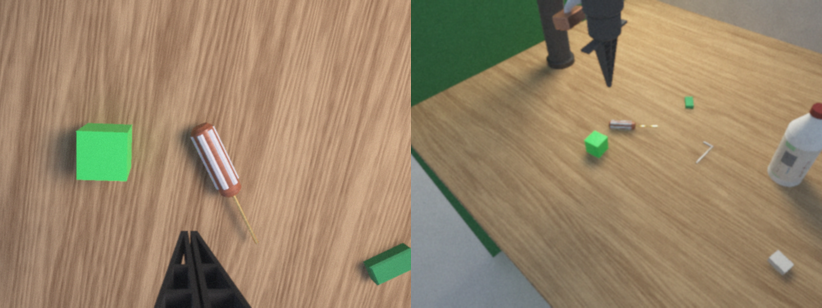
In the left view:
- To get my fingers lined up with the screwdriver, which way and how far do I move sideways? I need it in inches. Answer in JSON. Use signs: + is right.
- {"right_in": 1.4}
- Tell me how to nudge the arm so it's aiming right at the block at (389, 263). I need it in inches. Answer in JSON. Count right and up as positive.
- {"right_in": 7.8, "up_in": -4.1}
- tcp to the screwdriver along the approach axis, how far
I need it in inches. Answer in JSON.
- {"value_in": 5.1}
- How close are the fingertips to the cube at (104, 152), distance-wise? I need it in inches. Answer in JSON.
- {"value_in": 4.9}
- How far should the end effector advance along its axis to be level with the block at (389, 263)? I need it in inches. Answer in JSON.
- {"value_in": 5.5}
